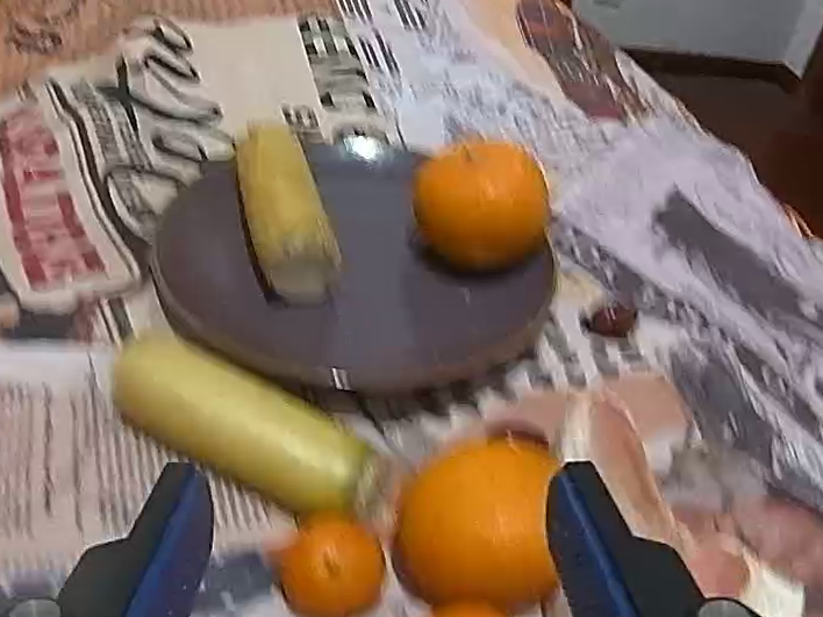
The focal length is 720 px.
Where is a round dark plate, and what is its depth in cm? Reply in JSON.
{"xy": [371, 321], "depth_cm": 32.6}
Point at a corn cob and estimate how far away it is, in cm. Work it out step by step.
Position in the image: (284, 224)
Edge pixels: (245, 228), (321, 201)
Size in the image = √((321 − 245)² + (228 − 201)²) = 81 px
Real size ≈ 3.8 cm
Distance = focal length × real size / size in the image = 720 × 3.8 / 81 = 33.8 cm
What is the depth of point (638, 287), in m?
0.371
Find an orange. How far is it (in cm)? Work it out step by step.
Position in the image: (481, 205)
Edge pixels: (413, 205), (549, 205)
Size in the image = 549 − 413 = 136 px
Real size ≈ 6.6 cm
Distance = focal length × real size / size in the image = 720 × 6.6 / 136 = 34.9 cm
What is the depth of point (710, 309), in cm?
36.7
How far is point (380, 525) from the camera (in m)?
0.255
